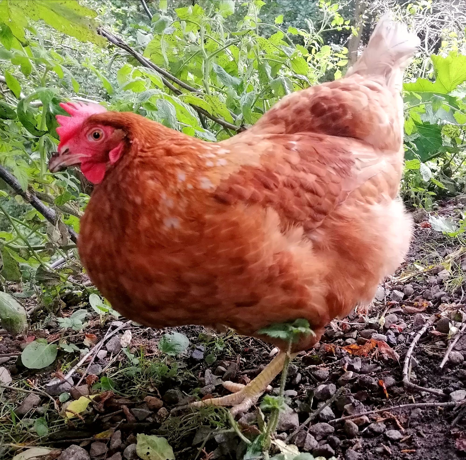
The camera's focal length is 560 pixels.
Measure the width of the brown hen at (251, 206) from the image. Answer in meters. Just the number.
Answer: 0.192
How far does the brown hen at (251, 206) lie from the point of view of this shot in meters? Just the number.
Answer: 0.476
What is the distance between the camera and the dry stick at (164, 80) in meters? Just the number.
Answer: 0.701
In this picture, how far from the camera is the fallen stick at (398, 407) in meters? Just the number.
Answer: 0.507
